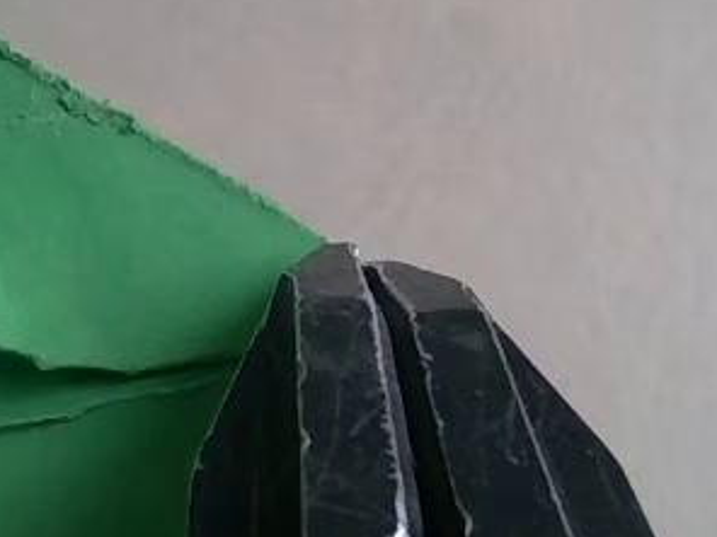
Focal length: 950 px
Q1. How far into the scene is point column 507, row 189, counting from the camera?
A: 6 centimeters B: 22 centimeters C: 12 centimeters D: 3 centimeters
A1. C

Q2. How far into the scene is point column 684, row 301, counting from the camera?
A: 20 centimeters B: 34 centimeters C: 11 centimeters
A2. C

Q3. How far into the scene is point column 136, row 228, counting from the camera?
A: 11 centimeters B: 15 centimeters
A3. A

Q4. How far into the scene is point column 485, row 6, counting from the camera?
A: 123 centimeters B: 59 centimeters C: 14 centimeters D: 28 centimeters
A4. C

Q5. How far into the scene is point column 44, row 414, counting from the camera?
A: 5 centimeters B: 10 centimeters
A5. B

Q6. How far into the scene is point column 243, row 465, counting from the camera?
A: 12 centimeters B: 2 centimeters C: 7 centimeters D: 4 centimeters
A6. C

Q7. Give me the direct distance from point column 485, row 6 to point column 44, row 414.
A: 17 centimeters B: 8 centimeters
A7. B

Q8. depth from camera for point column 560, row 197
A: 18 centimeters B: 28 centimeters C: 42 centimeters D: 12 centimeters
A8. D

